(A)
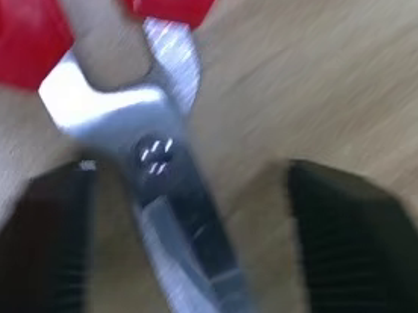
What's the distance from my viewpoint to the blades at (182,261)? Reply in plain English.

The blades at (182,261) has a depth from the camera of 103 millimetres.

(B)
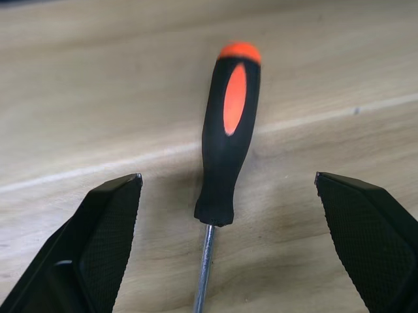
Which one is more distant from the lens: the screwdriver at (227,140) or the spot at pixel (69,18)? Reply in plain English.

Of the screwdriver at (227,140) and the spot at pixel (69,18), the camera is farther from the spot at pixel (69,18).

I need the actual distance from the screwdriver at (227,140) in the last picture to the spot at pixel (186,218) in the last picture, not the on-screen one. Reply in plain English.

The real-world distance between the screwdriver at (227,140) in the last picture and the spot at pixel (186,218) in the last picture is approximately 45 millimetres.

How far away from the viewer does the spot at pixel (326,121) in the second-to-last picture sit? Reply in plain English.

Along the camera's viewing axis, the spot at pixel (326,121) in the second-to-last picture is 112 millimetres out.

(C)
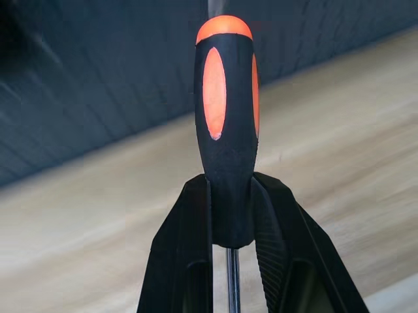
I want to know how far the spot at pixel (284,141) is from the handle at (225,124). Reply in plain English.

Measured point to point, the spot at pixel (284,141) and the handle at (225,124) are 195 millimetres apart.

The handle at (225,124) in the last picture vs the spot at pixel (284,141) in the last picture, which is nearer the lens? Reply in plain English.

Of the handle at (225,124) in the last picture and the spot at pixel (284,141) in the last picture, nearest the camera position is the handle at (225,124) in the last picture.

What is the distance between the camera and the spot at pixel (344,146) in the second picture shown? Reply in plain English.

The spot at pixel (344,146) in the second picture shown has a depth from the camera of 135 millimetres.

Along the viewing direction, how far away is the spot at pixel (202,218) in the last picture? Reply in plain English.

The depth of the spot at pixel (202,218) in the last picture is 70 millimetres.

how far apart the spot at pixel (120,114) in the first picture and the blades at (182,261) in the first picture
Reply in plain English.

From the spot at pixel (120,114) in the first picture to the blades at (182,261) in the first picture it is 27 millimetres.

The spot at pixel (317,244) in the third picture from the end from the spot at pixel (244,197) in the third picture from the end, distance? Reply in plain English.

In the real scene, the spot at pixel (317,244) in the third picture from the end and the spot at pixel (244,197) in the third picture from the end are separated by 15 millimetres, point to point.

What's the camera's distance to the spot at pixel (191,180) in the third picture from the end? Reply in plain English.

The spot at pixel (191,180) in the third picture from the end is at a depth of 102 millimetres.

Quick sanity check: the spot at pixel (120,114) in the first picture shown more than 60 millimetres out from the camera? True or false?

true

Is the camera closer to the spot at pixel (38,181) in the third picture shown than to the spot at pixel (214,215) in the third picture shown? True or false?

false

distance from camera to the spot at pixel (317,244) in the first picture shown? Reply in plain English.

The camera is separated from the spot at pixel (317,244) in the first picture shown by 104 millimetres.

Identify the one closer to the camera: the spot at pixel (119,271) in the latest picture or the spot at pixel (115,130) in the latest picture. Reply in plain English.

Weighing the spot at pixel (119,271) in the latest picture against the spot at pixel (115,130) in the latest picture for camera distance, the nearer is the spot at pixel (119,271) in the latest picture.

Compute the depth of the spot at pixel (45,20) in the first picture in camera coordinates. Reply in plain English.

The spot at pixel (45,20) in the first picture is at a depth of 90 millimetres.

